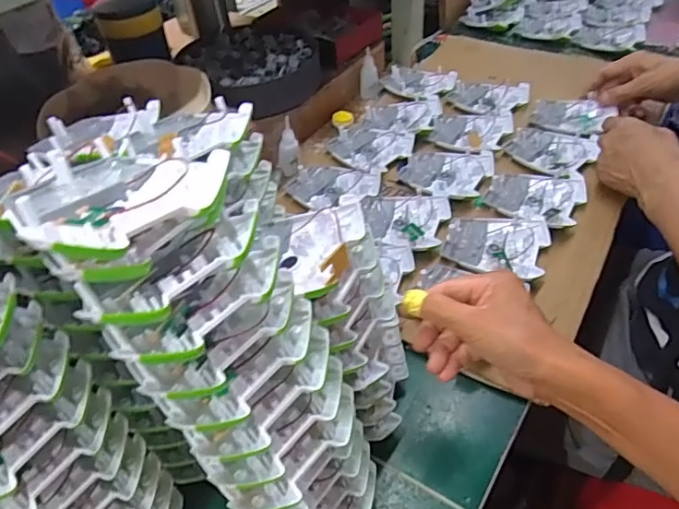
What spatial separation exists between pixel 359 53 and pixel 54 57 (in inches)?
17.55

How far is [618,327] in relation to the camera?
690mm

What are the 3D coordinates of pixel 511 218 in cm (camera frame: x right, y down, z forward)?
(20.2, -4.2, 63.9)

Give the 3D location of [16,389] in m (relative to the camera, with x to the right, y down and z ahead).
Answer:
(-0.189, 0.079, 0.318)

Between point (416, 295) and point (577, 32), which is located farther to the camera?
point (577, 32)

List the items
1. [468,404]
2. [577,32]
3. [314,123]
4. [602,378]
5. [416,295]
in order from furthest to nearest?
[577,32], [314,123], [468,404], [416,295], [602,378]

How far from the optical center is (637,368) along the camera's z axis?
0.633 meters

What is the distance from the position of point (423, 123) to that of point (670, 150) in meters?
0.322

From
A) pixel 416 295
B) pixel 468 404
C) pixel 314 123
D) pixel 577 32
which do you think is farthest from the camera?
pixel 577 32

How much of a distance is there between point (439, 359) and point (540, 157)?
0.431 m

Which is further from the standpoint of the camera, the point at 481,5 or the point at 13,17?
the point at 481,5

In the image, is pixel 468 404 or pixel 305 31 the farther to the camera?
pixel 305 31

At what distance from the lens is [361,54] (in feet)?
2.886

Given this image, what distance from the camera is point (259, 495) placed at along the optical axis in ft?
1.091

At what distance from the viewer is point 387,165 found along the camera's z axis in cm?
74.2

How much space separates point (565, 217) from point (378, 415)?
13.58 inches

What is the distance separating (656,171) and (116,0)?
739mm

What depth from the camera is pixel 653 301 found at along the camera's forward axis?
0.660m

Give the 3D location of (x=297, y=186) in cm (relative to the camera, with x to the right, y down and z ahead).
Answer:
(-5.6, -9.0, 72.2)

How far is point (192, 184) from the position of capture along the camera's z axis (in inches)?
11.10

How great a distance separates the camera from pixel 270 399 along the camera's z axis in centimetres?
33.0

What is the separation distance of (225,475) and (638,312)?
0.573 m

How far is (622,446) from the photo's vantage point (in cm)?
35.3
